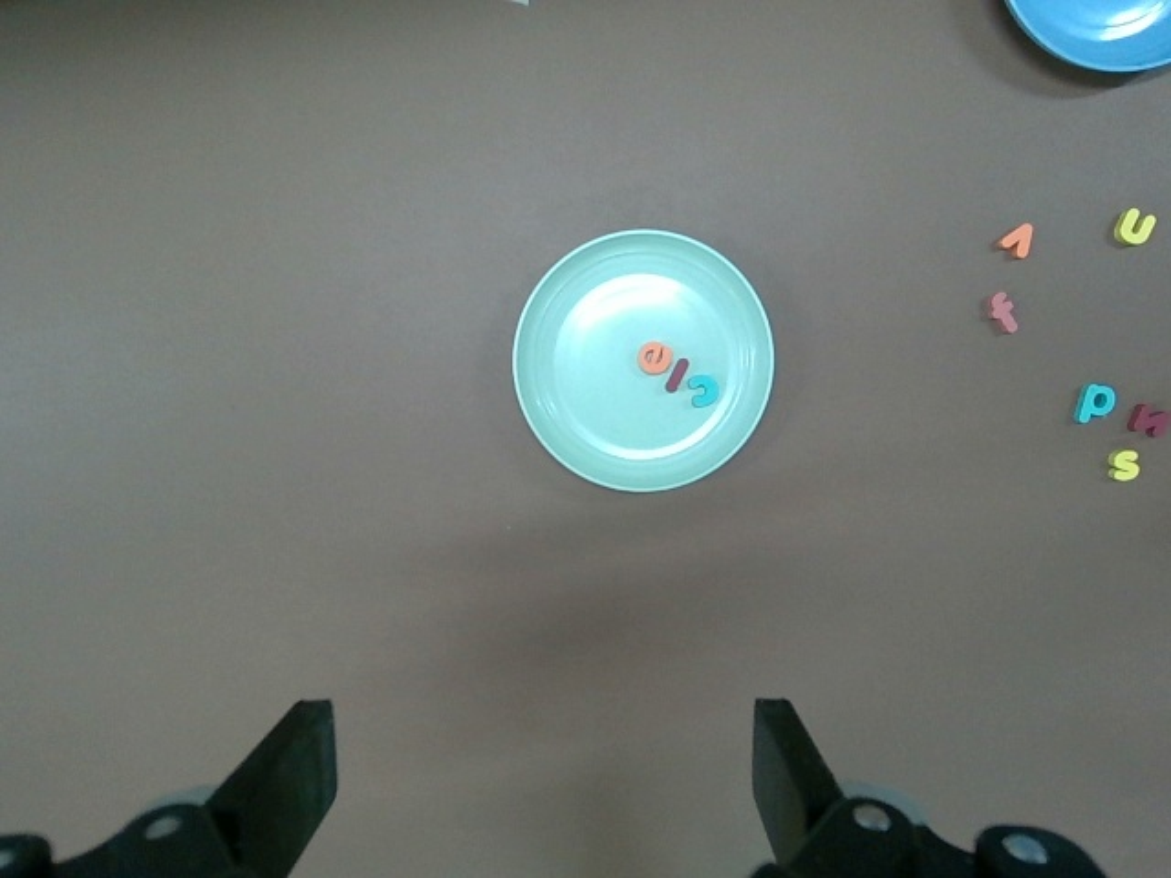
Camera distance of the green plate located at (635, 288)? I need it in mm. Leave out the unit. 547
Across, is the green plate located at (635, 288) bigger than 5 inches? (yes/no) Yes
